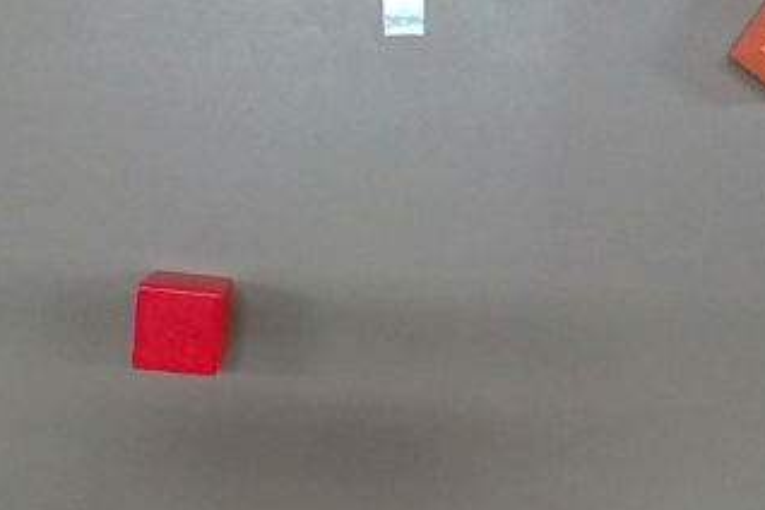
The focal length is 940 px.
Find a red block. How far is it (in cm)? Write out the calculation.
Position in the image: (179, 309)
Opposite edges: (176, 372), (186, 272)
Span in the image = √((186 - 176)² + (372 - 272)²) = 100 px
Physical span ≈ 5.8 cm
Depth = focal length × physical span / span in the image = 940 × 5.8 / 100 = 54.5 cm
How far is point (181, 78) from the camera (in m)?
0.556
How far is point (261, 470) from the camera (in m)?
0.587
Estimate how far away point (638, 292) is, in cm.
57.3
